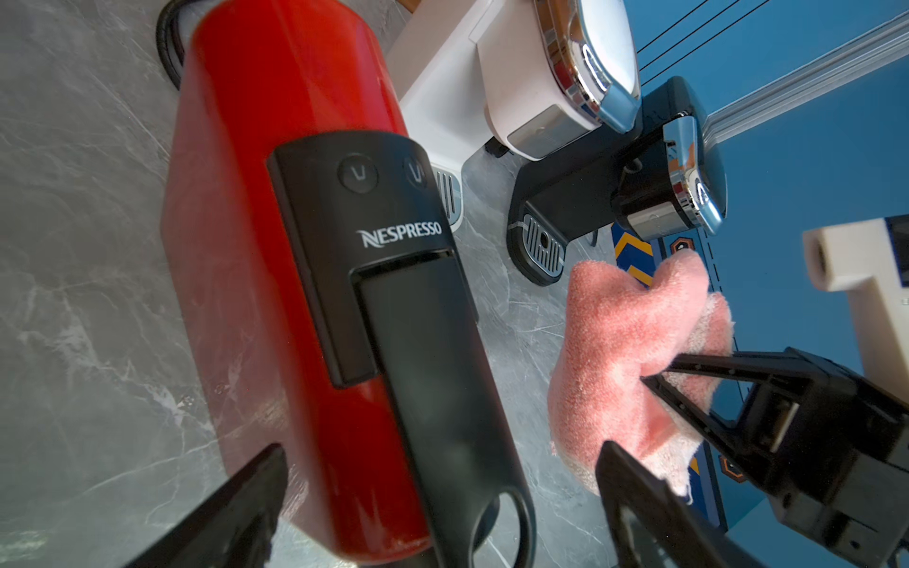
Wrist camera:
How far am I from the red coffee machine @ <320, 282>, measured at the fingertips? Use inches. Distance is 2.4in.
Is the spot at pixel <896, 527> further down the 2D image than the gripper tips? Yes.
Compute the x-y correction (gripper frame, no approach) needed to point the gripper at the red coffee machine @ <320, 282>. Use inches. You'd move 1.5in to the left and 1.7in up.
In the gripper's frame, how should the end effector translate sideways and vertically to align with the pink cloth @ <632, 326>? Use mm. Move 112mm to the right and 21mm down.
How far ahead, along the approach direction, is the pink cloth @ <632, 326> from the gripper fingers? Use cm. Estimated 9.5cm.
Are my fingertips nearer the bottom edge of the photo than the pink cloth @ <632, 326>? Yes.
